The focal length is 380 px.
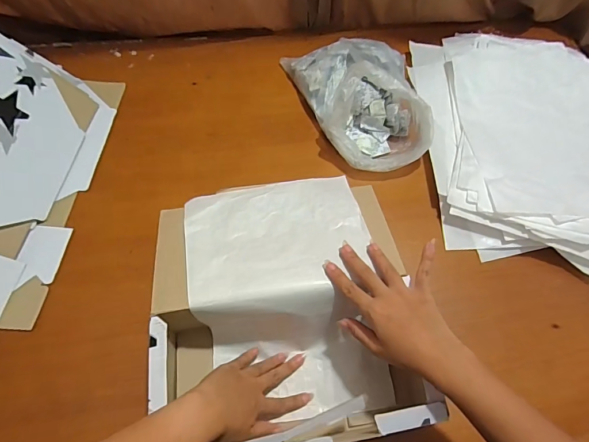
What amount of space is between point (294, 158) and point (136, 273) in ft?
0.959

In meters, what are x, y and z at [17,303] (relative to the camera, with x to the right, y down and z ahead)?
(-0.349, 0.104, 0.496)

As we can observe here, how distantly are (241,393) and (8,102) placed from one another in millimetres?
494

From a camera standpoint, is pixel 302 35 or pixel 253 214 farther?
pixel 302 35

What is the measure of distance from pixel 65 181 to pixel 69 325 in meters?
0.210

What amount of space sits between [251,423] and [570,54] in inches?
30.94

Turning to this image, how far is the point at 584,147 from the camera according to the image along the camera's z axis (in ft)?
1.903

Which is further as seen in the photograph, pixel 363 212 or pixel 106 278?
pixel 106 278

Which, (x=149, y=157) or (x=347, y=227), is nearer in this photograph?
(x=347, y=227)

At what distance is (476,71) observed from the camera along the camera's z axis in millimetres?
639

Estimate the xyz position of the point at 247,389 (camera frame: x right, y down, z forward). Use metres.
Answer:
(-0.048, 0.174, 0.393)

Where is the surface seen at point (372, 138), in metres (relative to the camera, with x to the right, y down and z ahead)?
(0.127, -0.132, 0.607)

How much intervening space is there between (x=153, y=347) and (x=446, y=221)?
41.7 centimetres

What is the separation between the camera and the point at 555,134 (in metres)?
0.594

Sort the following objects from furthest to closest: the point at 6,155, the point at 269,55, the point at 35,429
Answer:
the point at 269,55 > the point at 6,155 > the point at 35,429

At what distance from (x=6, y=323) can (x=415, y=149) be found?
0.604 metres

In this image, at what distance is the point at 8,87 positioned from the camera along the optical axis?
1.747 ft

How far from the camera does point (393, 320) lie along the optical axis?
354 millimetres

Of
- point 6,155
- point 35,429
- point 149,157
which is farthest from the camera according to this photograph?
point 149,157

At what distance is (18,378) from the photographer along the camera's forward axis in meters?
0.464

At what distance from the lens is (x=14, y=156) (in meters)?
0.526

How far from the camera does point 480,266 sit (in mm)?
531

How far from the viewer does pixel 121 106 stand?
64.0 centimetres
